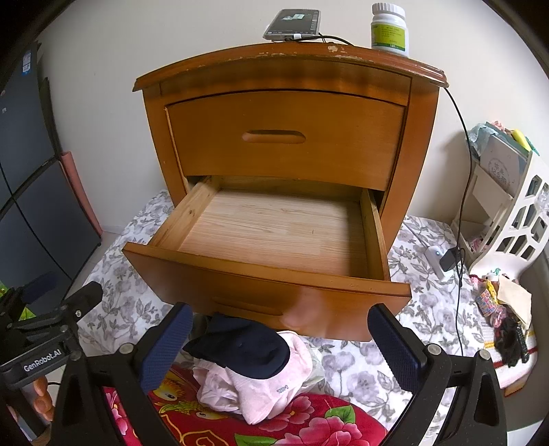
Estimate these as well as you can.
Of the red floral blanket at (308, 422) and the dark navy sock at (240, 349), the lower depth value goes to the red floral blanket.
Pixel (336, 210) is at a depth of 0.44 m.
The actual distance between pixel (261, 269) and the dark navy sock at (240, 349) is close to 0.12 m.
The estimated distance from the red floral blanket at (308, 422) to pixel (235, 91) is 0.45 m.
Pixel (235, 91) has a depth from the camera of 0.25 m.
